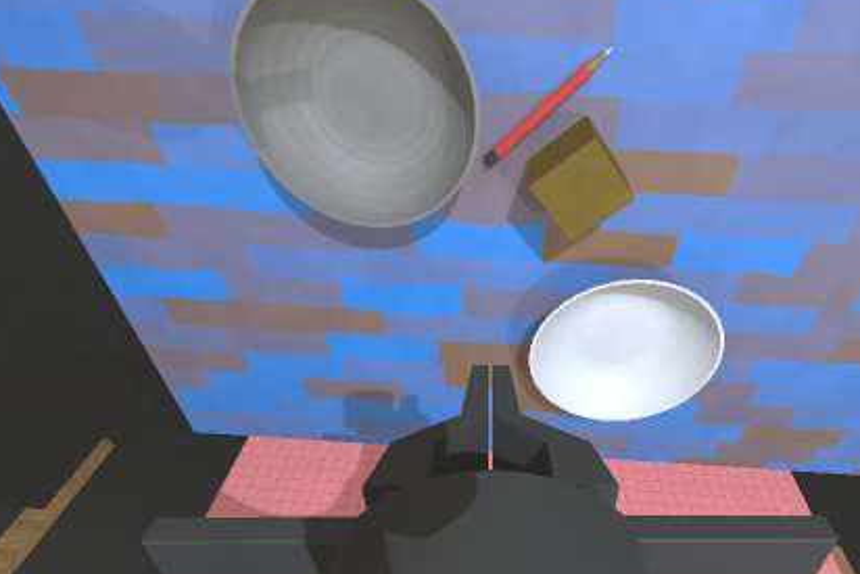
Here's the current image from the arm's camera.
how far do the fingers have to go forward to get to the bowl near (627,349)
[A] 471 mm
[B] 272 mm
B
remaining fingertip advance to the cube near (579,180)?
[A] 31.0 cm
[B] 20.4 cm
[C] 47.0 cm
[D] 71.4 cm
B
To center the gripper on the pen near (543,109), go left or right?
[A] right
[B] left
A
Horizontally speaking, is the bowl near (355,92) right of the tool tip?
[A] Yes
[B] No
B
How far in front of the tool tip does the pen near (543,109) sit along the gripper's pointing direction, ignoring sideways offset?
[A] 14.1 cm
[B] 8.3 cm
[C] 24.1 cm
C
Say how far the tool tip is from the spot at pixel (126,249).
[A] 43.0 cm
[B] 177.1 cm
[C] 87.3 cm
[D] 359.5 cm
A
